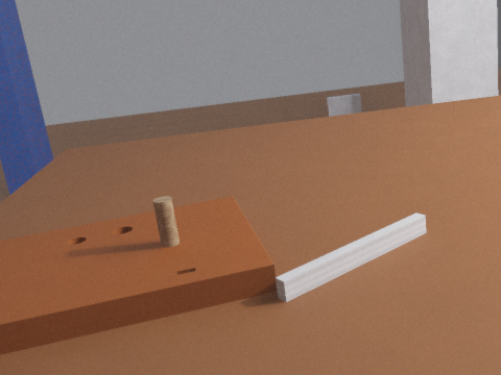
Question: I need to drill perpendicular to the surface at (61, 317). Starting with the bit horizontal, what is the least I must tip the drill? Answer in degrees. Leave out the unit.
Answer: 1

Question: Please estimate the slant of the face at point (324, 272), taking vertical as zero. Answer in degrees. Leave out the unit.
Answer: 0

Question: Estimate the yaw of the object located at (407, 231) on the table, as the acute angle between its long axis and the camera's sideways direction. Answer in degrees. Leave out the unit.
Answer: 35

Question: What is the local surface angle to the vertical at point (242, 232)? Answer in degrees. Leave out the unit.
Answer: 90

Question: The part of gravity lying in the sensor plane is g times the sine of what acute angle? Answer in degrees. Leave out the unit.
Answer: 73

